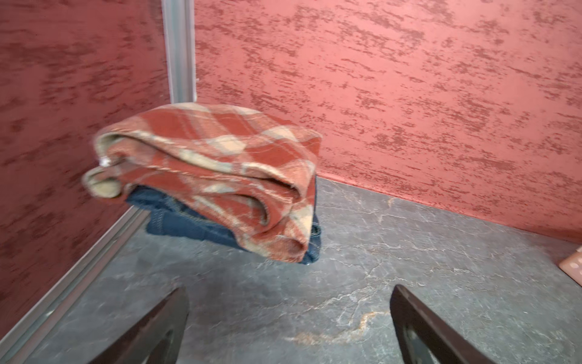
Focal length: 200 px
Checking: how far is the plaid cloth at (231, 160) from my camera right now? Tell me briefly.
About 18.2 cm from the camera.
End effector frame, image vertical: up or down toward the plaid cloth? Answer in a sentence.
The answer is up.
In image terms, is the plaid cloth left of the end effector? Yes or no?
yes
